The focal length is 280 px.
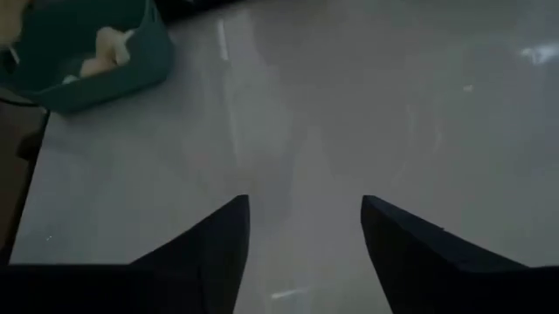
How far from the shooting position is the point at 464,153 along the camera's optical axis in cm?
25.1

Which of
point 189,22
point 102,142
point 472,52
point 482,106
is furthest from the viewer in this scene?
point 189,22

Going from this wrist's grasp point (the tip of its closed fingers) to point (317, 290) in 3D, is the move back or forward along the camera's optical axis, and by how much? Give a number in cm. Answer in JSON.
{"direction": "forward", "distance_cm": 11.4}

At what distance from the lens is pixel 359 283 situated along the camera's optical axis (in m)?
0.220

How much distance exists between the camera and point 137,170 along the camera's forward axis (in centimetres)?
32.0

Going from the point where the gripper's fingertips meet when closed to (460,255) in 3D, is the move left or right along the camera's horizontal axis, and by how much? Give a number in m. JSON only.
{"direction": "right", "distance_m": 0.029}

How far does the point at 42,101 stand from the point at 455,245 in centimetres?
44.8

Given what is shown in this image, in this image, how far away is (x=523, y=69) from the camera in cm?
28.0

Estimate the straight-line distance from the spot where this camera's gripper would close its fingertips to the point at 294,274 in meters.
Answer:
0.145

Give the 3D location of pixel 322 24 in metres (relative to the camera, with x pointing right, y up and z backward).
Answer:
(0.054, 0.178, -0.375)

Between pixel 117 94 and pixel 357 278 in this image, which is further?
pixel 117 94

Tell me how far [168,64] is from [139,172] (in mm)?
156

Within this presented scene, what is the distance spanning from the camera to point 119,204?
0.992ft

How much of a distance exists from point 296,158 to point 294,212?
0.183 ft

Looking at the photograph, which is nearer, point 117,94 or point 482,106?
point 482,106

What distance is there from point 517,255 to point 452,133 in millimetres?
110

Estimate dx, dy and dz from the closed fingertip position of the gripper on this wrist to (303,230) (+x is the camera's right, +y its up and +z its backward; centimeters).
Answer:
(0.8, -4.4, -14.0)

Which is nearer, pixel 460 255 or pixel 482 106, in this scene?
pixel 460 255

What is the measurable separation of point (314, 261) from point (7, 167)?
0.417 meters

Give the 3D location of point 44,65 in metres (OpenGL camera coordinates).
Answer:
(-0.343, 0.135, -0.408)

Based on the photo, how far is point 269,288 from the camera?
231 millimetres

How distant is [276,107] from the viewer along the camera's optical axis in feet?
1.058

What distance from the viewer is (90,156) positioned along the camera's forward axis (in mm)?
346

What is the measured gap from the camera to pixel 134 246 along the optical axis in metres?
0.274

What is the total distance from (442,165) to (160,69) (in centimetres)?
34.6

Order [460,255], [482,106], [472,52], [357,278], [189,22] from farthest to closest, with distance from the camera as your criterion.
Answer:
[189,22], [472,52], [482,106], [357,278], [460,255]

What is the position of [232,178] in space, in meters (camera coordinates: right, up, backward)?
(-0.050, -0.020, -0.289)
